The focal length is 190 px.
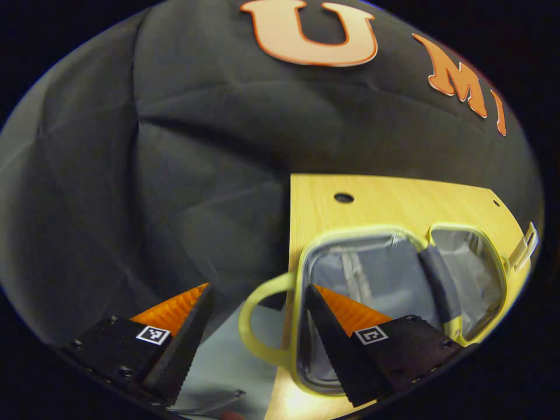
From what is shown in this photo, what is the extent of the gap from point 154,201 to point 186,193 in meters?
0.11

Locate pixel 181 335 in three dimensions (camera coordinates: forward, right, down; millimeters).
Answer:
(62, -46, 70)

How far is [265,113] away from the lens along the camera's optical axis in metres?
0.41

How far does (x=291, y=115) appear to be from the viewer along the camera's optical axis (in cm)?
42.3

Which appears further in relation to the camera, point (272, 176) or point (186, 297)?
point (272, 176)

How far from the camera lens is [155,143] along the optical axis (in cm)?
39.8

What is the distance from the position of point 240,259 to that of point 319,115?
0.57 metres

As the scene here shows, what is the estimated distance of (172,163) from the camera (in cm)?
44.0

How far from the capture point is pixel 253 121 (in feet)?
1.42

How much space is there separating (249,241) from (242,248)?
1.46 inches

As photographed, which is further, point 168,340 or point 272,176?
point 272,176

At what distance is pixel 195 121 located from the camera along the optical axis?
0.40 meters

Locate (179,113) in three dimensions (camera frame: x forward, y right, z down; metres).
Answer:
(0.373, -0.253, -0.291)

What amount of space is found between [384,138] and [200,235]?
2.128 ft

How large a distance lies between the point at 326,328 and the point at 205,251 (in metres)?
0.57

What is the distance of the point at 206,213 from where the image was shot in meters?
0.53

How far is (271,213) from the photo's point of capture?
594 millimetres

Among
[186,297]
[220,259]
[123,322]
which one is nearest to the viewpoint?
[123,322]

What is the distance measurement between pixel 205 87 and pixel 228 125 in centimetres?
13.6

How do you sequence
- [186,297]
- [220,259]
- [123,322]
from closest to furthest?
[123,322]
[186,297]
[220,259]

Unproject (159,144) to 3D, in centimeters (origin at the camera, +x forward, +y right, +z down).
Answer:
(40.3, -32.3, -20.9)

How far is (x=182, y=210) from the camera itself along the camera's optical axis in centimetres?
50.0

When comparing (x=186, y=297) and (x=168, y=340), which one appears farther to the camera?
(x=186, y=297)
